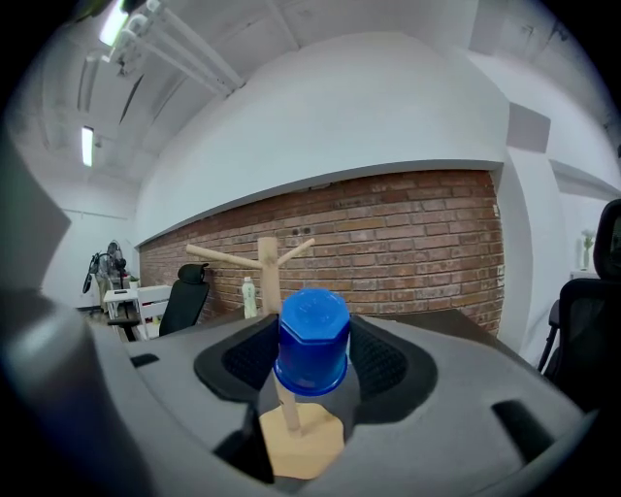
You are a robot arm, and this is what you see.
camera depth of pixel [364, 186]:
69.0 cm
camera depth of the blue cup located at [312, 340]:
9.1 cm
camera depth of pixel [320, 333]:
9.5 cm
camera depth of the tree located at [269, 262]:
15.2 cm
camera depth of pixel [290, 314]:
10.3 cm
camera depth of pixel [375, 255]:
65.8 cm
